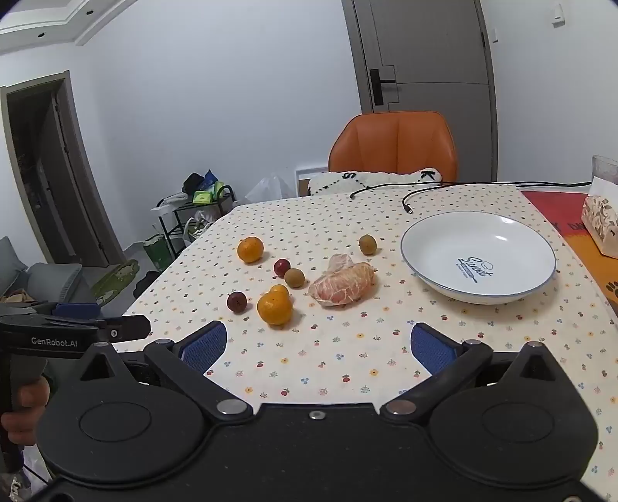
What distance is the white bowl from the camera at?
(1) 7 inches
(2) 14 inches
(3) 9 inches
2
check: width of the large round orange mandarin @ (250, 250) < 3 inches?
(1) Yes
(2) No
1
